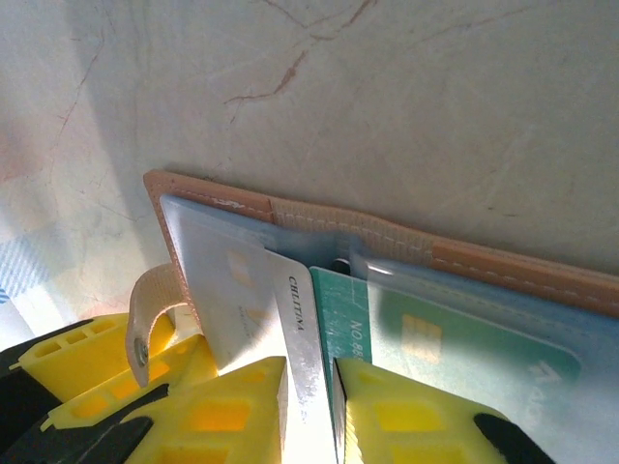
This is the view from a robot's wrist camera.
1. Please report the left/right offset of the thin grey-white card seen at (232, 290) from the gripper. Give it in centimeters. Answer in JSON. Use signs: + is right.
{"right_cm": -2.4}
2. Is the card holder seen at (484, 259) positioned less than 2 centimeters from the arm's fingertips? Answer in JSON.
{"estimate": false}
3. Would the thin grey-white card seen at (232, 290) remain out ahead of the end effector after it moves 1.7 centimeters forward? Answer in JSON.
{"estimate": true}
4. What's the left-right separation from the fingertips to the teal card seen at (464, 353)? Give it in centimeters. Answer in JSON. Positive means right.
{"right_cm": 2.9}
